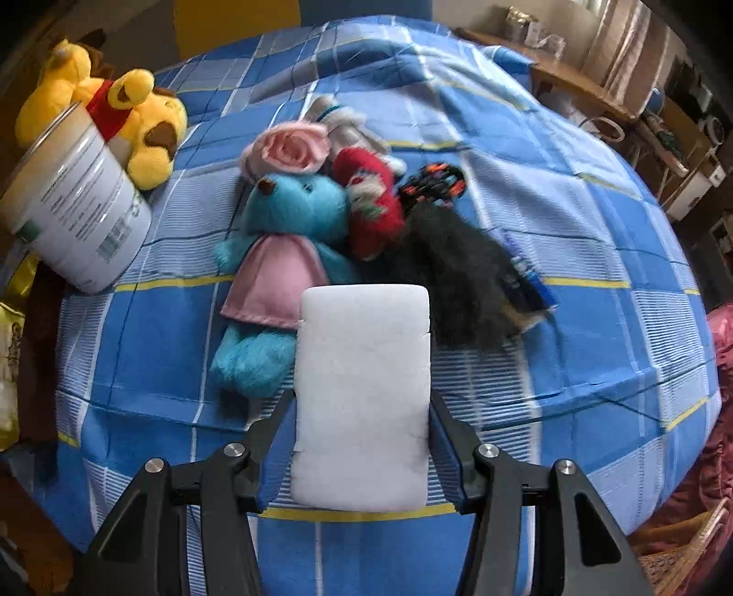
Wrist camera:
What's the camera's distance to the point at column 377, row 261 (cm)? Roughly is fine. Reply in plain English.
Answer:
The camera is 19 cm from the point at column 377, row 261.
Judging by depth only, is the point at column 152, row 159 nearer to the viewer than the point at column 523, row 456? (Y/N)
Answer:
N
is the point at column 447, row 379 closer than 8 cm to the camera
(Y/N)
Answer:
N
